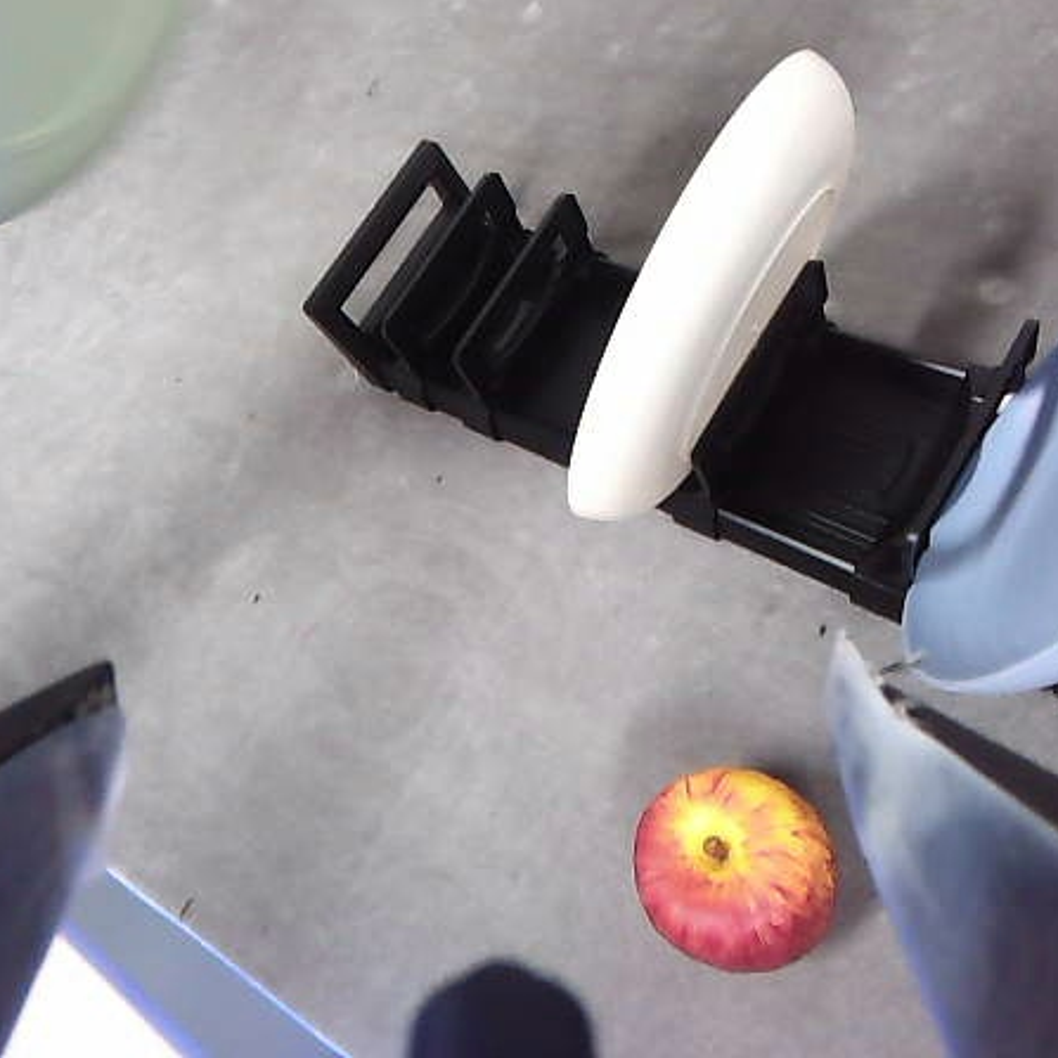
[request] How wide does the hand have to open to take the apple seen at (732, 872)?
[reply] Something like 0.071 meters.
